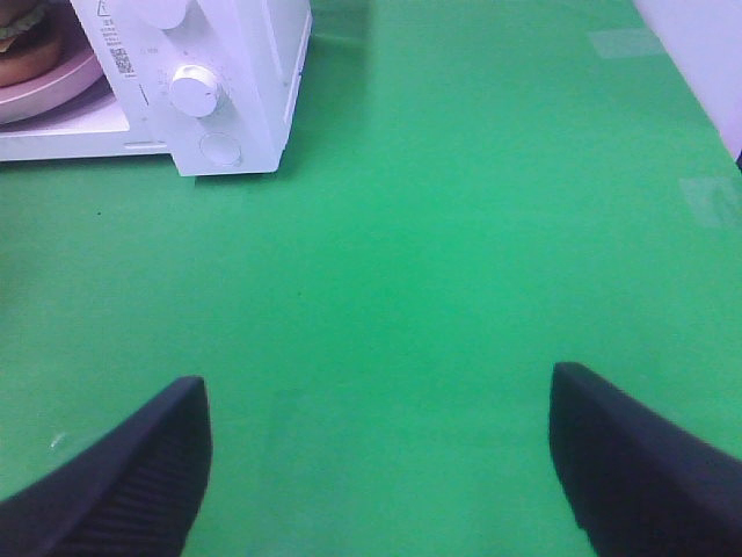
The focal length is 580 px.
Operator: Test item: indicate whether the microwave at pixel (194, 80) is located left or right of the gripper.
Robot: The microwave at pixel (194, 80)? left.
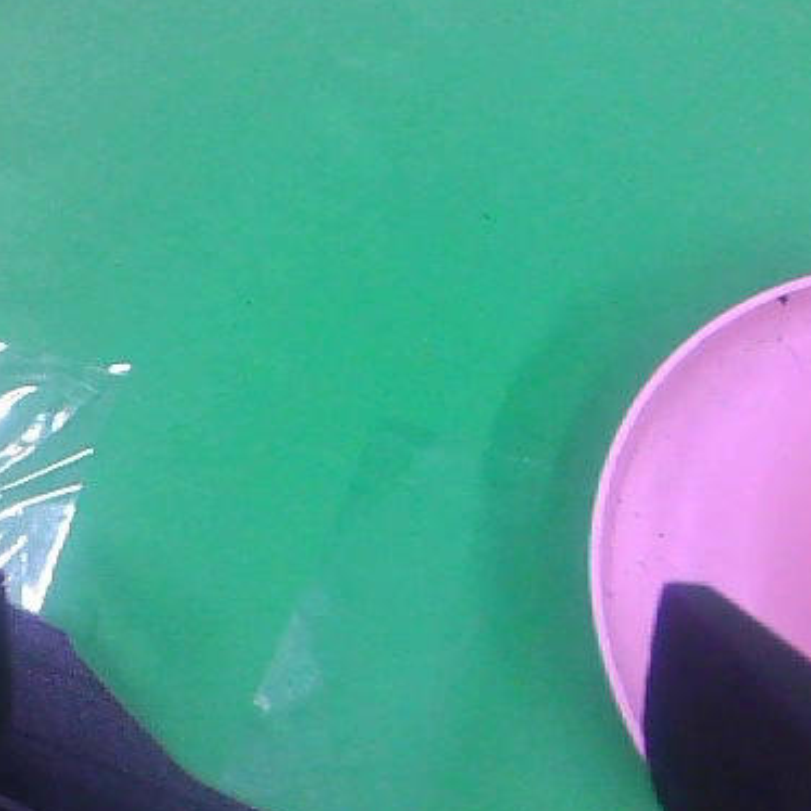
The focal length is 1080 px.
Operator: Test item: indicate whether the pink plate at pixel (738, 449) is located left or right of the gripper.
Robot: The pink plate at pixel (738, 449)? right.
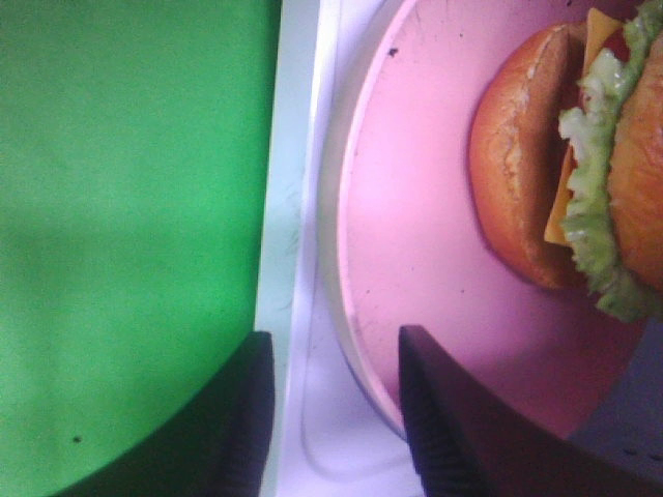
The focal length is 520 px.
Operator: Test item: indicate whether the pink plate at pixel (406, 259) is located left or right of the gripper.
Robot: The pink plate at pixel (406, 259)? right.
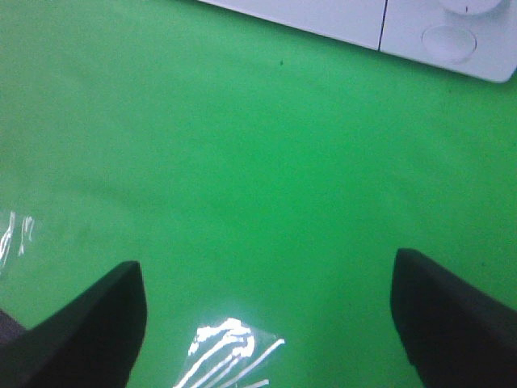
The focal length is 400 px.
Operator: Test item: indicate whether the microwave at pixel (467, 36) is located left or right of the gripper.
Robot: The microwave at pixel (467, 36)? right.
